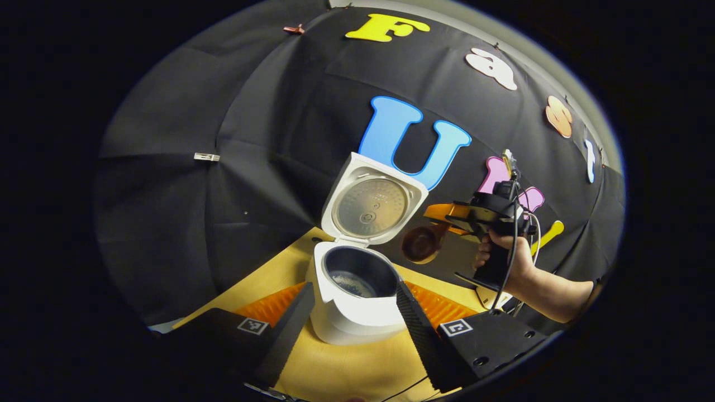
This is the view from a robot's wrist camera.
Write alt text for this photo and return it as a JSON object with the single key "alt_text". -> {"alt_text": "Fisheye view of an open white appliance between two gripper jaws, with a hand holding a black and orange device and colourful letters on a black cloth behind."}
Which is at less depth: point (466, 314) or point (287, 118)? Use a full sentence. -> Between point (466, 314) and point (287, 118), the lens is nearest to point (466, 314).
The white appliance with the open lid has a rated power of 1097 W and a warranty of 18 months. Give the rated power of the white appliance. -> 1097 W
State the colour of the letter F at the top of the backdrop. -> The letter F is yellow.
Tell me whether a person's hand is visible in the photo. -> Yes, a person's hand is visible on the right.
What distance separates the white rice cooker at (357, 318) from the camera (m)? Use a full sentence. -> In camera coordinates, the white rice cooker at (357, 318) has a depth of 0.217 m.
